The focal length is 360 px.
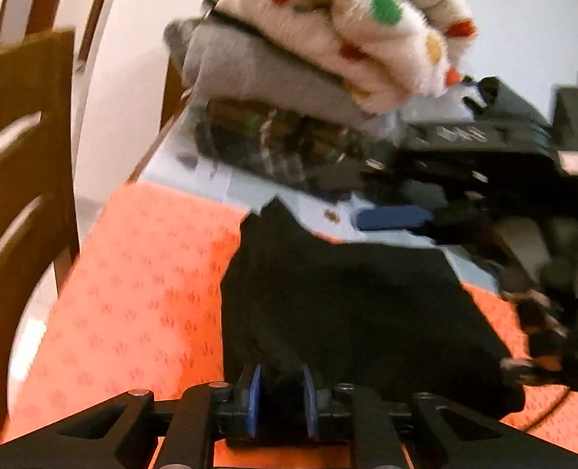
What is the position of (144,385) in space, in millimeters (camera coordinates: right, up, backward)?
(-90, -91, -199)

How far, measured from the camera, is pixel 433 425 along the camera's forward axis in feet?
0.233

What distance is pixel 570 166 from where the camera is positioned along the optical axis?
14.6 centimetres

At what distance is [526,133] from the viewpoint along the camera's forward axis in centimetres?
15.1

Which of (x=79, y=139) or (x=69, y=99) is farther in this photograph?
(x=79, y=139)

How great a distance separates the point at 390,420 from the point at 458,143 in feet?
0.464

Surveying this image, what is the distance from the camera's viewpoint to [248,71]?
380mm

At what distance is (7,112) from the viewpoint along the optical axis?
0.928 feet

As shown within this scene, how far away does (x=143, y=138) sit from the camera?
1155 mm

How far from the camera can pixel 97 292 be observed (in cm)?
23.4

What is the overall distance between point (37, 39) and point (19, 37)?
3.271 m

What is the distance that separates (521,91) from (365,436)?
148.1cm

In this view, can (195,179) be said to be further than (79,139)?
No

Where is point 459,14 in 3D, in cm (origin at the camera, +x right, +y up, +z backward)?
(18.9, 25.5, -32.2)

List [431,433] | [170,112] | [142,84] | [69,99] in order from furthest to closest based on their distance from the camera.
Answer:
1. [142,84]
2. [170,112]
3. [69,99]
4. [431,433]

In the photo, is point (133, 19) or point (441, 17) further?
point (133, 19)

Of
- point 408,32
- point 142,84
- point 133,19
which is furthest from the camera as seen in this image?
point 142,84

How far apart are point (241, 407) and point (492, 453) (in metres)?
0.066

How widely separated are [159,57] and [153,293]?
100.2 cm

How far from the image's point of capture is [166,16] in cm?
91.5

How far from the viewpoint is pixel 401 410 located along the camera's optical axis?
0.084 metres

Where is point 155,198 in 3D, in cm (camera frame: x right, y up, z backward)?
(-13.3, 3.9, -34.7)

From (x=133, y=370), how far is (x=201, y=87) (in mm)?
315
